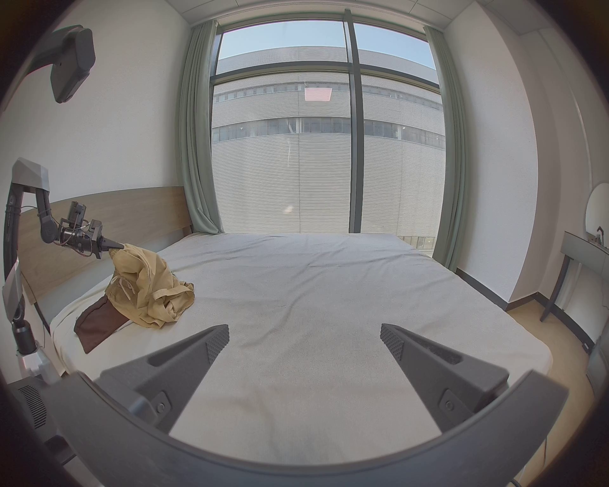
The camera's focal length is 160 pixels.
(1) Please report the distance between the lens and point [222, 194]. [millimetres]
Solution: 1492
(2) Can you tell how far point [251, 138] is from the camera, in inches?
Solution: 53.7
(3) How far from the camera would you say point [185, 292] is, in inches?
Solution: 19.7
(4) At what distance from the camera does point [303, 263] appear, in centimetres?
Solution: 84.9
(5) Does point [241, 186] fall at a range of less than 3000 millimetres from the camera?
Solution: yes
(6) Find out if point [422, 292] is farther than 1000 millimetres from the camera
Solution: no
